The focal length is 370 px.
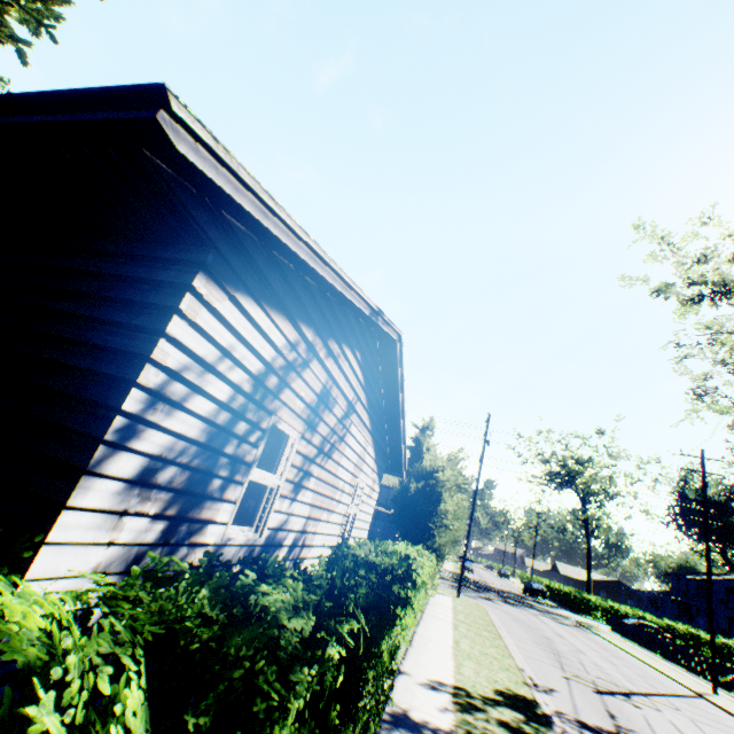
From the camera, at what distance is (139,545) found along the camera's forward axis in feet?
10.4

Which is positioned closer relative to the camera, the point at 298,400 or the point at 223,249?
the point at 223,249

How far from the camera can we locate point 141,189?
9.61ft

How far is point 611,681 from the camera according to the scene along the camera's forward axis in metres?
13.4

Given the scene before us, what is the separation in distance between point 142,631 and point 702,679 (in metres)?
32.2

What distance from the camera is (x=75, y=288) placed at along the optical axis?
3520 millimetres

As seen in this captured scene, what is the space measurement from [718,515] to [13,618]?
101m

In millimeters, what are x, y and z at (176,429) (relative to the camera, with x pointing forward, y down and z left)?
(3330, 567, 1733)

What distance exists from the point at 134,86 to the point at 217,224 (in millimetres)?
1310

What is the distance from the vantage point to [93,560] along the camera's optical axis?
2.79 meters

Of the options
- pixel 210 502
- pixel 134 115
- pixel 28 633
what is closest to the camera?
pixel 28 633

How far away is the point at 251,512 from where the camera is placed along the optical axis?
1237 cm

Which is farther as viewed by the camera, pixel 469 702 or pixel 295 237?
pixel 469 702

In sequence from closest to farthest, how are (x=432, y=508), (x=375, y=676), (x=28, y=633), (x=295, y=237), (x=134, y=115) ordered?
(x=28, y=633) < (x=134, y=115) < (x=295, y=237) < (x=375, y=676) < (x=432, y=508)

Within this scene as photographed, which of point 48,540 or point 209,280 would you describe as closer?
point 48,540

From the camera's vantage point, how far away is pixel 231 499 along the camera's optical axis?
4.32m

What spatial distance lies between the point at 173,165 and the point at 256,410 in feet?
8.80

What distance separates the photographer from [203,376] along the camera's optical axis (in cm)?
354

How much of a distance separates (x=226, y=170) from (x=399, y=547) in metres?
8.09

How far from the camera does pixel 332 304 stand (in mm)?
6016

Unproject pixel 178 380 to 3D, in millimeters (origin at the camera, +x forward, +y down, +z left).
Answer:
(3254, 117, 1673)

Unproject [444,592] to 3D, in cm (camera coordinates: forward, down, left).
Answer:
(2267, 1392, -478)

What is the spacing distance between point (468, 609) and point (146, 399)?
21.3 m
